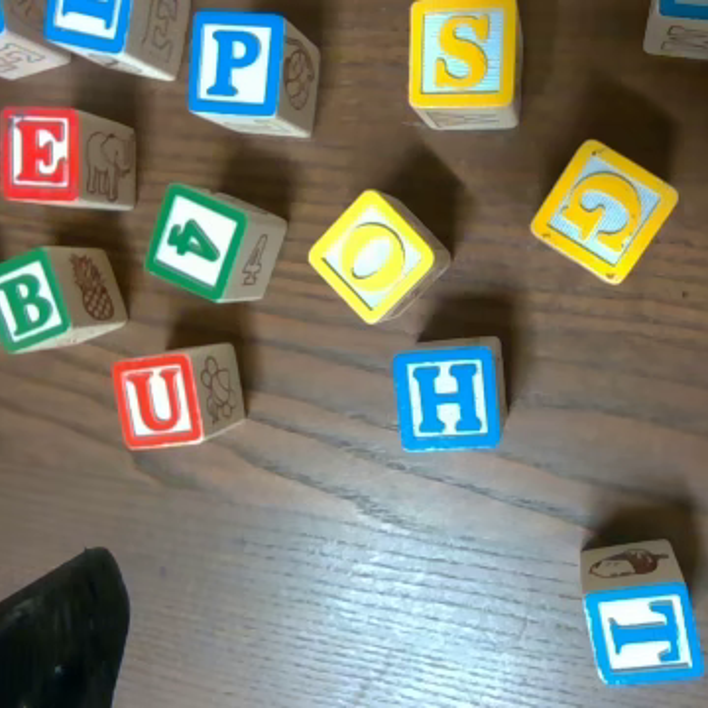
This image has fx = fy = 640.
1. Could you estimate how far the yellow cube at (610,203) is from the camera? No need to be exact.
17 centimetres
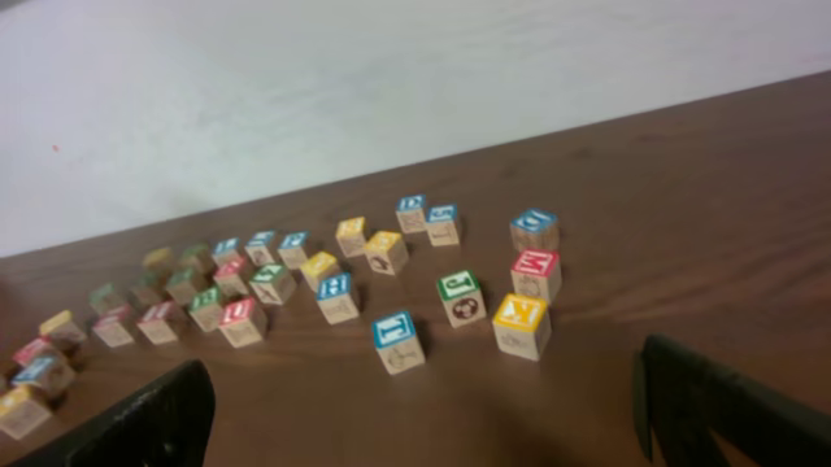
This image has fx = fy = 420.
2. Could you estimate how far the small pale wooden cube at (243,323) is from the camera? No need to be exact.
38 centimetres
